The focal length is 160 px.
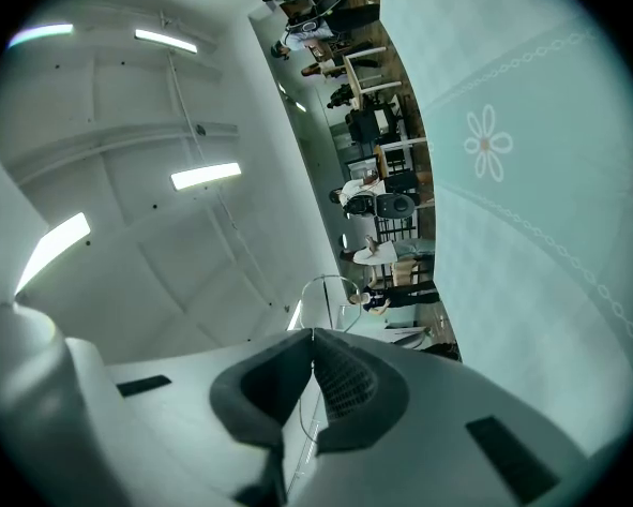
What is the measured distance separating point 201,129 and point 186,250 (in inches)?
71.77

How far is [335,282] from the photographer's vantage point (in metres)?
4.456

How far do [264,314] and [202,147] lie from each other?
3.754 meters

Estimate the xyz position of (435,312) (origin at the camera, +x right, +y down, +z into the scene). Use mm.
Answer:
(2208, 1097, 2532)

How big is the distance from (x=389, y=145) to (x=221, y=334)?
3.968 metres

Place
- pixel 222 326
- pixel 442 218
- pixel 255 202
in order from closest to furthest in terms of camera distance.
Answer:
pixel 442 218 < pixel 222 326 < pixel 255 202

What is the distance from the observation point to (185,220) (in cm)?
216.2

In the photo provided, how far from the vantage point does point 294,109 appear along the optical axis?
4.768 meters

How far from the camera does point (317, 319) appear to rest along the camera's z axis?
4.613 metres

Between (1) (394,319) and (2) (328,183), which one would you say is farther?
(2) (328,183)

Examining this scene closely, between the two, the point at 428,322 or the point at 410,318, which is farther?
the point at 410,318

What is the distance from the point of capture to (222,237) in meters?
2.817

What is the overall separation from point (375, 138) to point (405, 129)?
20.94 inches

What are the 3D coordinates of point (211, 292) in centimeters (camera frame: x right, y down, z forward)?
(-184.1, 68.4, 250.8)

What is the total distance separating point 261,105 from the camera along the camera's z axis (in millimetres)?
2503

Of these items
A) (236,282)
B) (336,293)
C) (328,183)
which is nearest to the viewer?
(236,282)

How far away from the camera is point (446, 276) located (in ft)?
1.795

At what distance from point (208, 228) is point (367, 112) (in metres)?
3.358

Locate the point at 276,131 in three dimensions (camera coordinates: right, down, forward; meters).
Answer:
(-0.794, -2.478, 2.761)

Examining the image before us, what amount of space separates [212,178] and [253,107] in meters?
2.185

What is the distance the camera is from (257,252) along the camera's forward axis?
3.616 metres

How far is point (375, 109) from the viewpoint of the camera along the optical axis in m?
1.927

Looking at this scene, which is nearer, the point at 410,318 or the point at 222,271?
the point at 222,271
